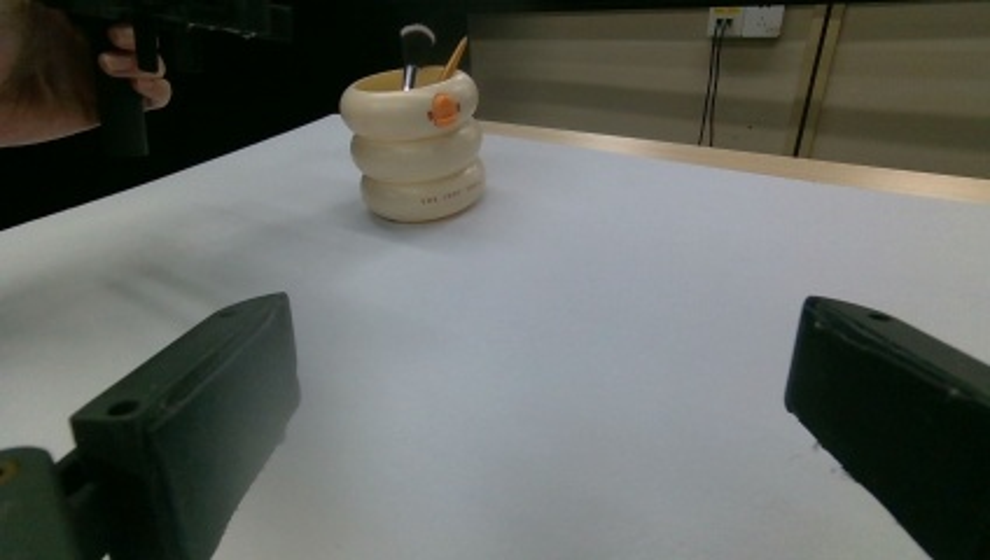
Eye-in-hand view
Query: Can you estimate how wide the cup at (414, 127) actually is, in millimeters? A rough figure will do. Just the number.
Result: 99
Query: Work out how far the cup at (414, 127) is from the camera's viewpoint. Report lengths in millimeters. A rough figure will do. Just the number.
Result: 345
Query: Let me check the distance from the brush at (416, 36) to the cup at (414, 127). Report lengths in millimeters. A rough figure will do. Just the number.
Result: 98
